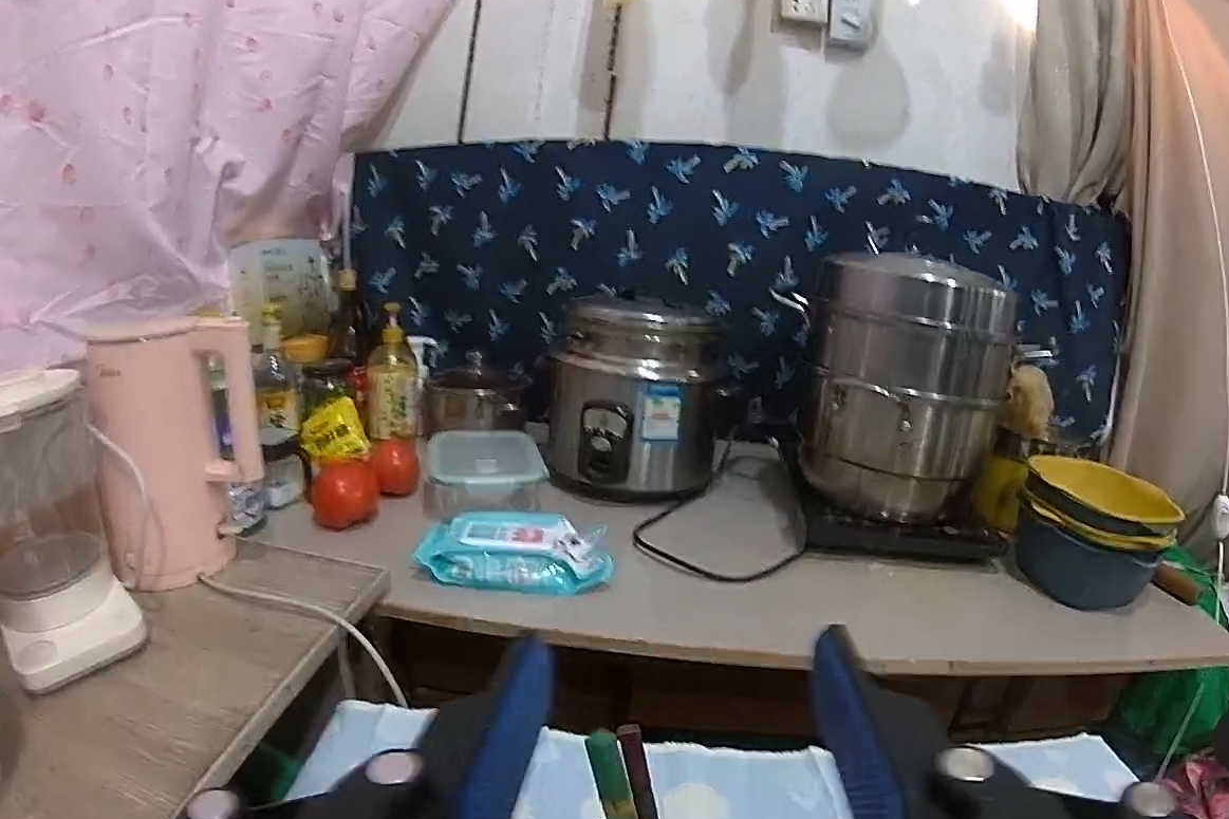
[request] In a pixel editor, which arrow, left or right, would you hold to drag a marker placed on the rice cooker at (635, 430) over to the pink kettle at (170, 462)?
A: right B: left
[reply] B
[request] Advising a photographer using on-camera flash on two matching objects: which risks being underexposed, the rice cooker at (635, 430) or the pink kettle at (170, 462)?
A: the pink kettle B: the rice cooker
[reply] B
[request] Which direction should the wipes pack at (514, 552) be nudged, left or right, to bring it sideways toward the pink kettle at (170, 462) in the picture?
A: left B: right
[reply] A
